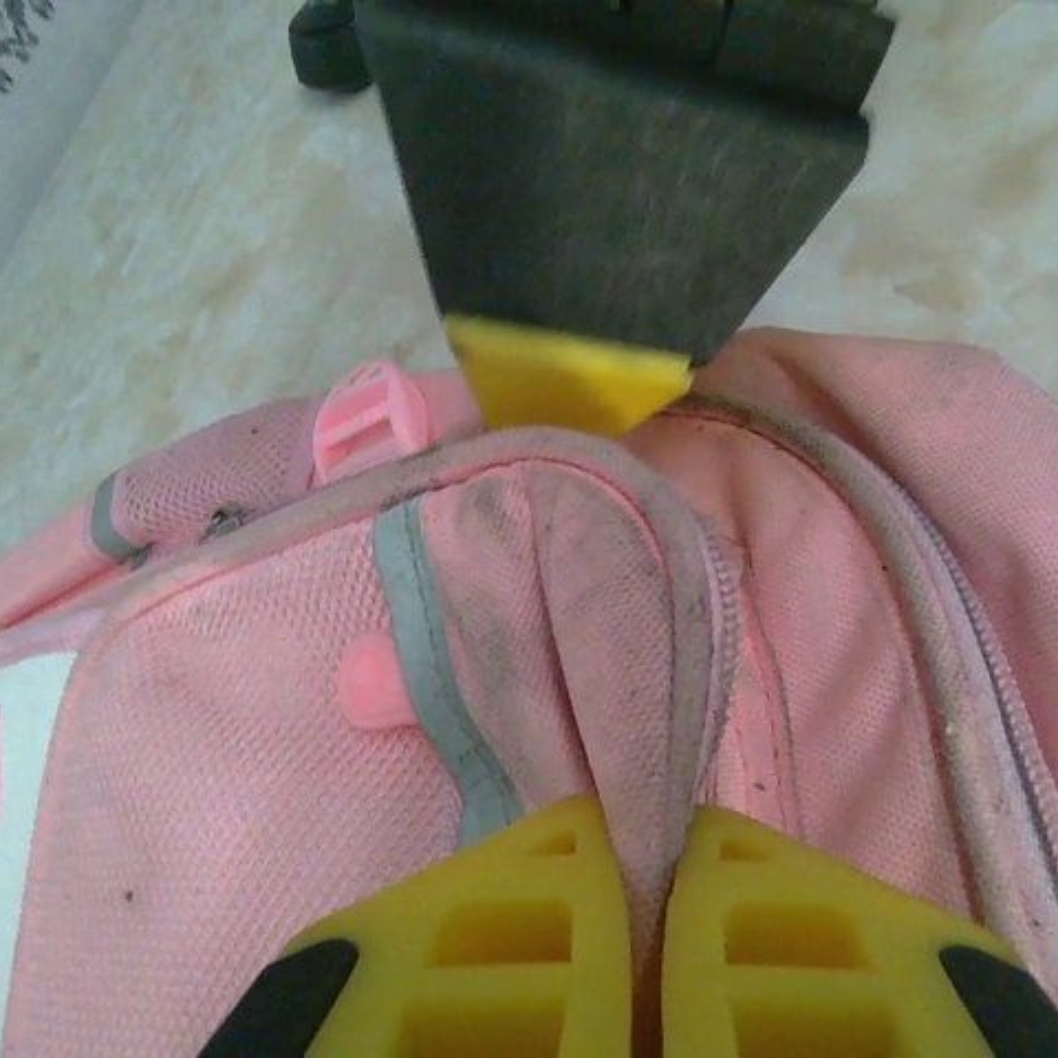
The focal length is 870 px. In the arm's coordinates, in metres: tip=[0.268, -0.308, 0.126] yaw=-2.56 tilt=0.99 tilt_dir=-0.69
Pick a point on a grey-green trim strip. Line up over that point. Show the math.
Grey-green trim strip: pixel (492, 805)
Spot straight below the gripper: (859, 914)
Error right in the image ≈ -0.029 m
Error up in the image ≈ 0.008 m
Image right, in the arm's axes = (cos(yaw), sin(yaw)) = (cos(-2.56), sin(-2.56)) = (-0.836, -0.549)
Image up, in the arm's axes = (-sin(yaw), cos(yaw)) = (0.549, -0.836)
Move = error right * image right + error up * image up = -0.029 * (-0.836, -0.549) + 0.008 * (0.549, -0.836) = (0.029, 0.009) m
New position = tip + move = (0.268, -0.308) + (0.029, 0.009) = (0.297, -0.299) m
Distance to move = sqrt(0.029^2 + 0.009^2) = 0.030 m
Lined up to begin with (within 0.02 m)? 0.030 >= 0.02, so no
